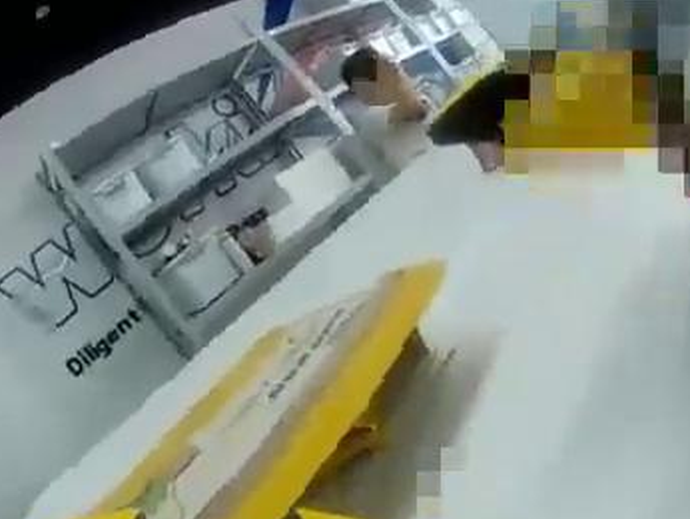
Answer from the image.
measured depth of pixel (40, 216) (meters) = 2.1
pixel (26, 394) vs the flat yellow coffee pouch seen at (272, 416) nearer = flat yellow coffee pouch seen at (272, 416)
farther one between pixel (276, 32) and pixel (72, 446) = pixel (276, 32)
